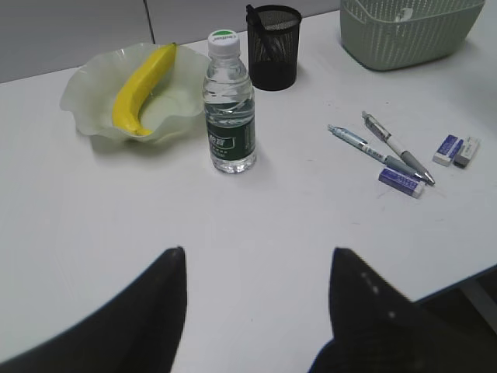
### quick check: the bottle left or right of the tool tip
left

### If you want to line up with the blue-and-white eraser @ 392,178, is it a left or a right move?
right

### How much farther forward along the gripper's axis is the bottle than the fingertips? In cm, please. Leave out the unit.
30.3

### How far should the fingers shift up or down, in the wrist frame, to be in line with the bottle? In cm, please.
up 1.4

